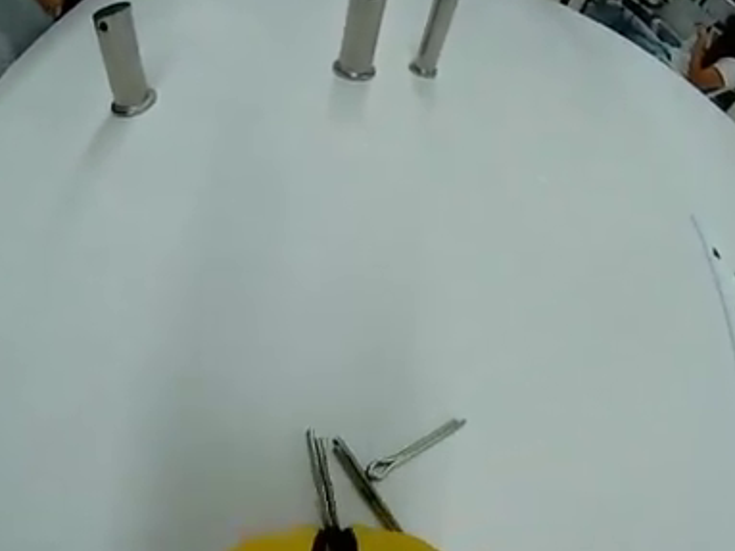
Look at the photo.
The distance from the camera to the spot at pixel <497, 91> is 255mm.
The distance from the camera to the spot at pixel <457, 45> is 284mm.
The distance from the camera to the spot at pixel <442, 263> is 167mm.
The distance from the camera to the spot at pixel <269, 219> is 161mm.
